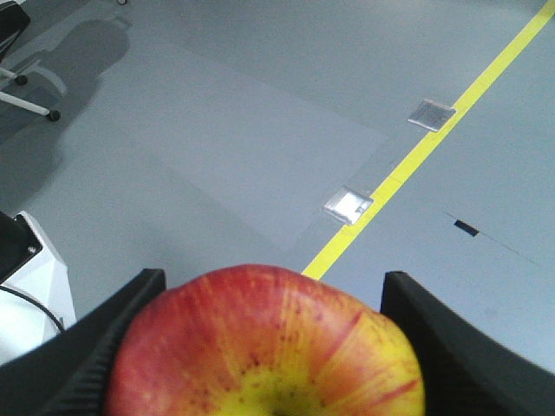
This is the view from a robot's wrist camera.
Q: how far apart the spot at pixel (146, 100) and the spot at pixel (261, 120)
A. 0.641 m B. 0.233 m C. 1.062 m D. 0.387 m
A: A
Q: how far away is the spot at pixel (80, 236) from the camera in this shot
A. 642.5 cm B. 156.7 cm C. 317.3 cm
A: B
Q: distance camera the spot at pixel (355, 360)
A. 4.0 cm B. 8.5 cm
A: B
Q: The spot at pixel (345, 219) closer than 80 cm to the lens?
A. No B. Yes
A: A
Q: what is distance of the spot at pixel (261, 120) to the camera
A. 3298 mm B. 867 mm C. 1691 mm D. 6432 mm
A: C
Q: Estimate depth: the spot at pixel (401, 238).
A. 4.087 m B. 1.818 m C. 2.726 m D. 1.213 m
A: D
